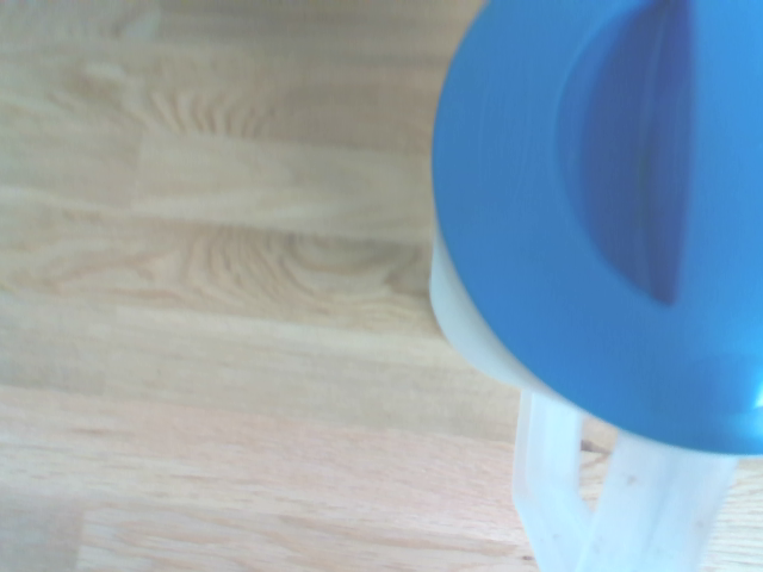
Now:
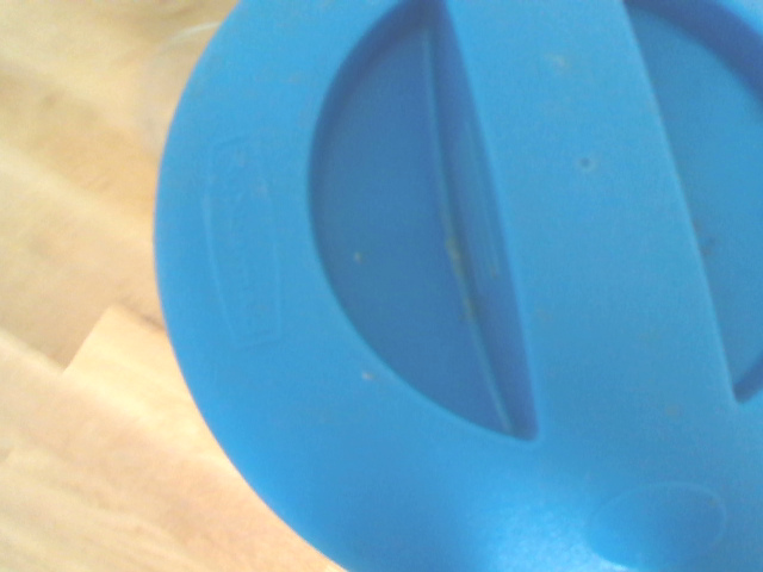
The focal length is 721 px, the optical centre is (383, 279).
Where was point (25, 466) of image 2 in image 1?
out of view
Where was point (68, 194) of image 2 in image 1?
out of view
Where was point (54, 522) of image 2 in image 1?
out of view
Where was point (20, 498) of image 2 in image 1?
out of view
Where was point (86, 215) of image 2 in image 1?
out of view
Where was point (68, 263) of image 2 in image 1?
out of view
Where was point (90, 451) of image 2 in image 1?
out of view
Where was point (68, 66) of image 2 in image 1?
out of view
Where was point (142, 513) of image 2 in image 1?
out of view
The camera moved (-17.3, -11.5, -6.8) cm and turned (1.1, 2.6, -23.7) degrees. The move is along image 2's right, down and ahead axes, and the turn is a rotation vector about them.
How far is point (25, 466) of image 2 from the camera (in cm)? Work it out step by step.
Same point in image 1: out of view, so can't triangulate
Depth by eye ≈ 43.5 cm
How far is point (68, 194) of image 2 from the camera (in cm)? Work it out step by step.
Same point in image 1: out of view, so can't triangulate
Depth by eye ≈ 45.5 cm
